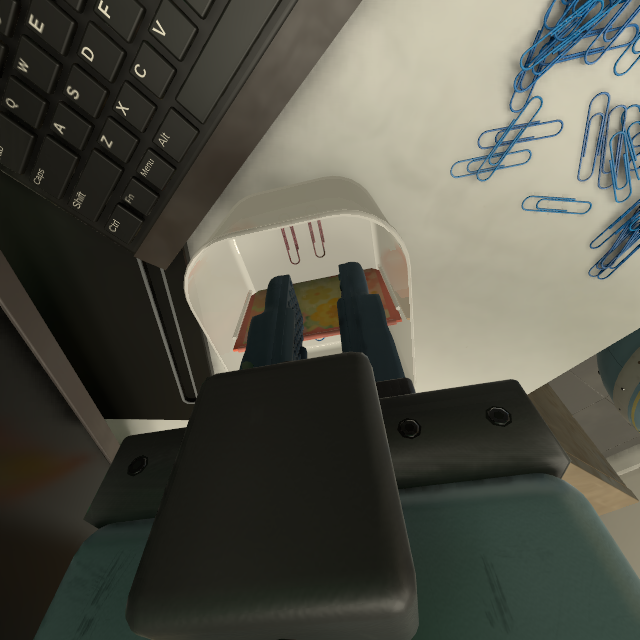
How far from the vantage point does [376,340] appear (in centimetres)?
10.2

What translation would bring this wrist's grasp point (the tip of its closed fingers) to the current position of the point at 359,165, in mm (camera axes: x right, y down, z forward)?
(24, -80, 36)

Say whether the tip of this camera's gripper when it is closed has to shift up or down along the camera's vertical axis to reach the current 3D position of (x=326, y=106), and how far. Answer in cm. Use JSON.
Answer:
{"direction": "up", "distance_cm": 10.4}

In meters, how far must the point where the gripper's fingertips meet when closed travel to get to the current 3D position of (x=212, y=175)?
0.093

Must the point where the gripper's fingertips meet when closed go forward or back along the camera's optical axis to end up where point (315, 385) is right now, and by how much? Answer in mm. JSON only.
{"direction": "back", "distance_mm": 106}

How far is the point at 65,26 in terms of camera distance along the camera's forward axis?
13.4cm

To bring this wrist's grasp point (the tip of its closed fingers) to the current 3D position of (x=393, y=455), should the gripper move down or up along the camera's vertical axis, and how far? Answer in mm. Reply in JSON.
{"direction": "down", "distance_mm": 40}

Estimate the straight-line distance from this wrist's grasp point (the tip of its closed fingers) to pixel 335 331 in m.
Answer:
0.036

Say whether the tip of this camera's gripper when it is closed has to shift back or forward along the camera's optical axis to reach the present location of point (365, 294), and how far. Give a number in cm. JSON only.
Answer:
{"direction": "back", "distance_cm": 3.4}

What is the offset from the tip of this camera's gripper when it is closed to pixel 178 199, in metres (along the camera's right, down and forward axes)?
(-0.081, -0.056, 0.027)

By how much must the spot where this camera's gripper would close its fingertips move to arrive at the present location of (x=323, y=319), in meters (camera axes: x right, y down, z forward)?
(0.002, 0.013, 0.041)

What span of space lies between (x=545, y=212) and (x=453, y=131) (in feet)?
0.288

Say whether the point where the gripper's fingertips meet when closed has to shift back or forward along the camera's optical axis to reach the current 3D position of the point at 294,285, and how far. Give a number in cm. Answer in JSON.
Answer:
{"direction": "forward", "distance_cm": 8.1}

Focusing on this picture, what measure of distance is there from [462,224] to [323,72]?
0.126 m

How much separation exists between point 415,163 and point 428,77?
1.64 inches

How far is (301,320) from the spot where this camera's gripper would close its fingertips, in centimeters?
1.6

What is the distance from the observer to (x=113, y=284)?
22.9 centimetres

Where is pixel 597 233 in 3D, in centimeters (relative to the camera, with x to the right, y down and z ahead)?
(19.4, -6.1, 22.4)

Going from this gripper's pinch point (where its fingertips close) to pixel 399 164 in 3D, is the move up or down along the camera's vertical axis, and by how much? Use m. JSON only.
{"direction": "up", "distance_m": 0.081}

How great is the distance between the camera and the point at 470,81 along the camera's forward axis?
170 millimetres
